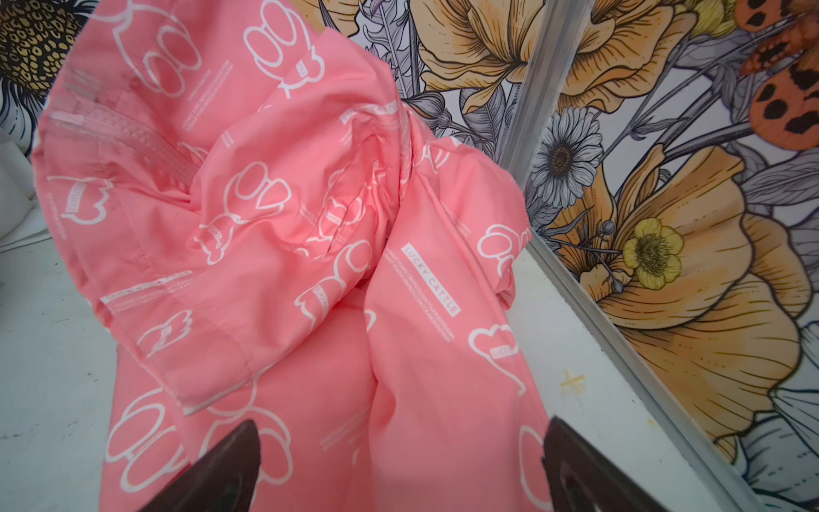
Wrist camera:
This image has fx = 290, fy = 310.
Wrist-cam up/down from the tool axis toward the coral-pink cloth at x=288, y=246 = up
viewer distance to the coral-pink cloth (cm) = 18
the coral-pink cloth left/right of gripper = left
